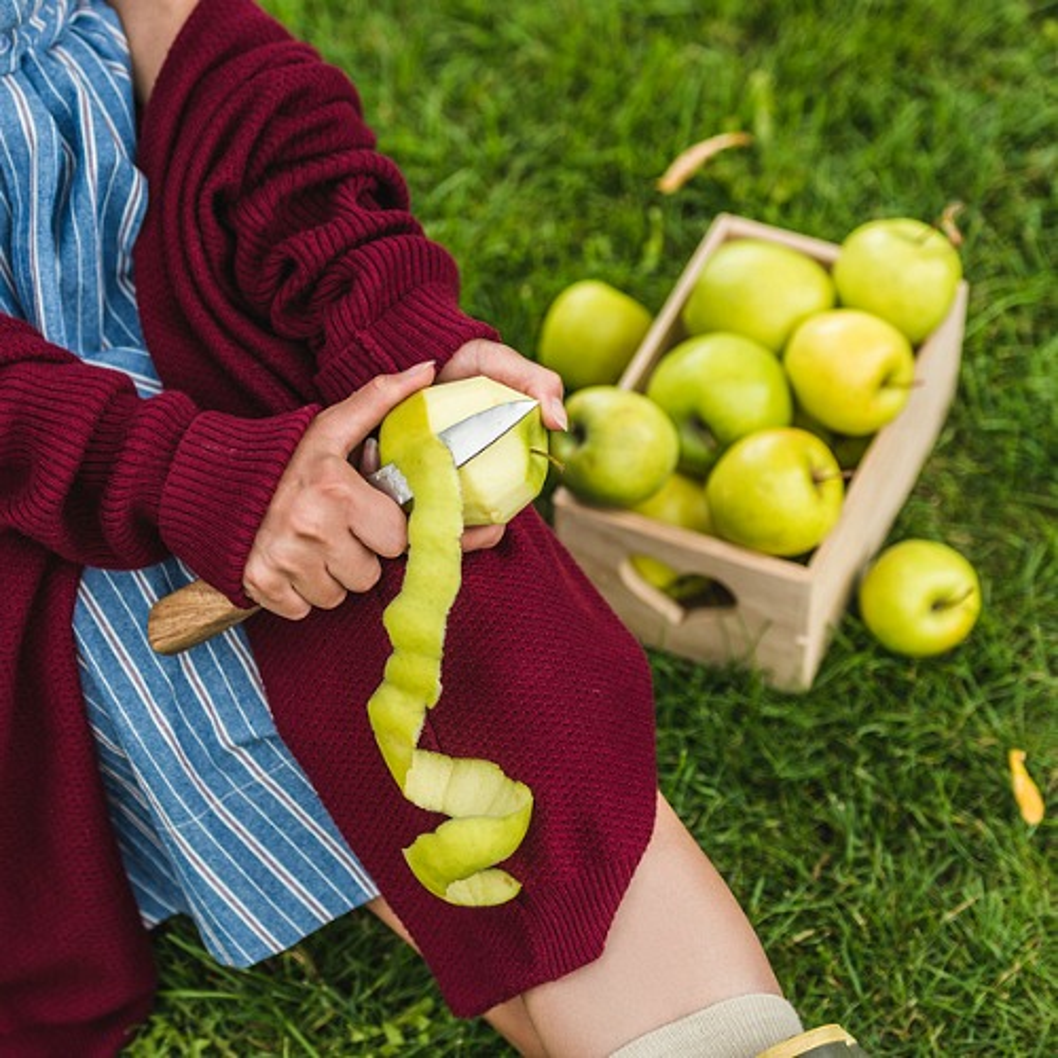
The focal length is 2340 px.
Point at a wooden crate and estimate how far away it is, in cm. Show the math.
Pixel: (762, 582)
Endpoints: (669, 650), (961, 286)
Size in pixels = sqrt((961 - 669)**2 + (650 - 286)**2) = 467 px
Physical size ~ 26.0 cm
Depth = focal length * physical size / size in pixels = 2340 * 26.0 / 467 = 130.3 cm
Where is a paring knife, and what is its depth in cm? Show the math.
Pixel: (223, 614)
Endpoints: (151, 644), (527, 398)
Size in pixels = sqrt((527 - 151)**2 + (644 - 398)**2) = 449 px
Physical size ~ 19.6 cm
Depth = focal length * physical size / size in pixels = 2340 * 19.6 / 449 = 102.1 cm
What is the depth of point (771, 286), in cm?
133.7
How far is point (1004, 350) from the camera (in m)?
1.48
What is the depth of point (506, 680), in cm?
102.4
